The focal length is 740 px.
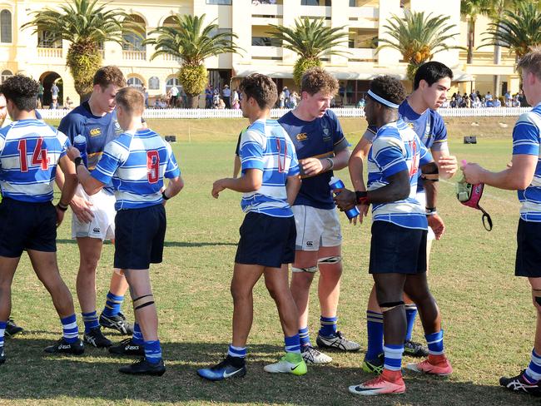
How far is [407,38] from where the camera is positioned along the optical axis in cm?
6384

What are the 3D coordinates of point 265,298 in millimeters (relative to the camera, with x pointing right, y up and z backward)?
(-51, -1056, -8227)

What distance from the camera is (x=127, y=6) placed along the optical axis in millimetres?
70625

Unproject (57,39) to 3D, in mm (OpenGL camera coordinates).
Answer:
(-18133, 13891, -63062)

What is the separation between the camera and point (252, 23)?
235ft

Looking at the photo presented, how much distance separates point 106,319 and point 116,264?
139cm

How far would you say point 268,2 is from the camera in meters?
72.1

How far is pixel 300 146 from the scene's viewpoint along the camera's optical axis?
6652mm

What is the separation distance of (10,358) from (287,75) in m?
64.2

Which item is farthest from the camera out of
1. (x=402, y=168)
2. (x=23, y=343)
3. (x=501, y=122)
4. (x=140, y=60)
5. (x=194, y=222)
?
(x=140, y=60)

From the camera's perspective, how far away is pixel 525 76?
529cm

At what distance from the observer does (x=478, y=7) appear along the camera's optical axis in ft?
260

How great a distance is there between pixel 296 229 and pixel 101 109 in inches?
84.1

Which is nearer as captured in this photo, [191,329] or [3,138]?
[3,138]

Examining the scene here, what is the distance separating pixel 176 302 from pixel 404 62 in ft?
229

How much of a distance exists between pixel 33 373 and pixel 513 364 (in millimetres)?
3883

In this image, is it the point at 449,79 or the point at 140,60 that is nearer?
the point at 449,79

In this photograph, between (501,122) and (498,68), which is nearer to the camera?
(501,122)

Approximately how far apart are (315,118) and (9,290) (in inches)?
119

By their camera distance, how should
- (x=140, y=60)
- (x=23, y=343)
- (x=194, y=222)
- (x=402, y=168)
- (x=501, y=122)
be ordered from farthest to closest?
1. (x=140, y=60)
2. (x=501, y=122)
3. (x=194, y=222)
4. (x=23, y=343)
5. (x=402, y=168)

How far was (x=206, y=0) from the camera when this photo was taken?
2810 inches

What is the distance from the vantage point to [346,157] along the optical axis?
22.3 feet

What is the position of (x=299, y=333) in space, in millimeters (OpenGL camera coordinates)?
(242, -1096, -6250)
